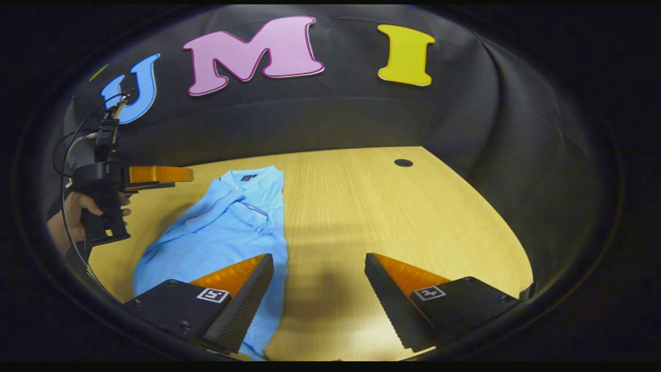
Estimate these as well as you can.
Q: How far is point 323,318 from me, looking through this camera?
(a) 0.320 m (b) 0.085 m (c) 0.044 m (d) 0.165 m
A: d
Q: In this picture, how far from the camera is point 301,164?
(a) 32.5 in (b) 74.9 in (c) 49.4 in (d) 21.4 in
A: d
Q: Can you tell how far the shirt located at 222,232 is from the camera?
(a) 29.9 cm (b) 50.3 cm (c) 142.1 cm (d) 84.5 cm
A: a
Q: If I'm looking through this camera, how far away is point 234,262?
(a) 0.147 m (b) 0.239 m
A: b
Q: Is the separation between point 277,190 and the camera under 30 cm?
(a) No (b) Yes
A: a
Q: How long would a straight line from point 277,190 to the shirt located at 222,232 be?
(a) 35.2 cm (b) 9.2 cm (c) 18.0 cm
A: c
